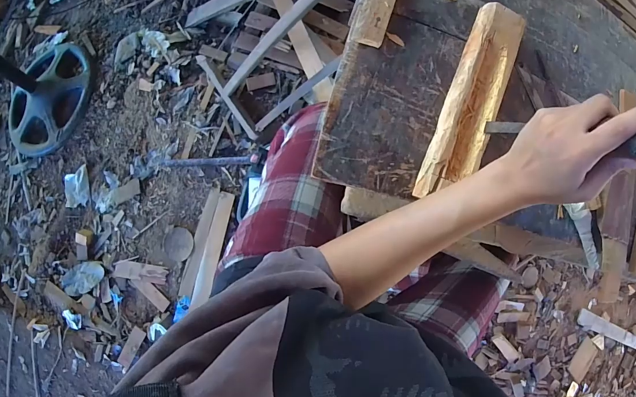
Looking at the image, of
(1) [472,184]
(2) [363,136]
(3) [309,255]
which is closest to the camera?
(1) [472,184]

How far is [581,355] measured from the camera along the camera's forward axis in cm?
116.0

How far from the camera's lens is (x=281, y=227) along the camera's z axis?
491 millimetres

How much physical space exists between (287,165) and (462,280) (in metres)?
0.353

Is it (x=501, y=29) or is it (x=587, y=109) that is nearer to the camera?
(x=587, y=109)

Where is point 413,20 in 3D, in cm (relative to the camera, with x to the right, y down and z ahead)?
(9.4, -20.7, 35.7)

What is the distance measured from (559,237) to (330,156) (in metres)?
0.314

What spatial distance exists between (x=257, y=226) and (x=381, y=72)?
26.5cm

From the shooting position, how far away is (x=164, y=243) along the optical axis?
97.5cm

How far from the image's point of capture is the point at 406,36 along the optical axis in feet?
1.171

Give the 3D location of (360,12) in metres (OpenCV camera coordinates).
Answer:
(0.033, -0.203, 0.344)

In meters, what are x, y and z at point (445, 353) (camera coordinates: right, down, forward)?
(0.117, 0.146, 0.296)

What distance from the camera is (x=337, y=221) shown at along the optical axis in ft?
1.713

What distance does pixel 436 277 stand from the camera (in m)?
0.584

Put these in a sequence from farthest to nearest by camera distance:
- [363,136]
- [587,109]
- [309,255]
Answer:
[363,136]
[309,255]
[587,109]

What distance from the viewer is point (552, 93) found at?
1.231 ft

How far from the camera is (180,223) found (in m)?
0.999

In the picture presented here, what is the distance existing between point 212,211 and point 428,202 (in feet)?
2.677

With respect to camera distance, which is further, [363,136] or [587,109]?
[363,136]

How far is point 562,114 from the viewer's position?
216 mm

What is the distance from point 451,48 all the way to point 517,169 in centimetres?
18.1

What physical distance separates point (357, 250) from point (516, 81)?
288mm
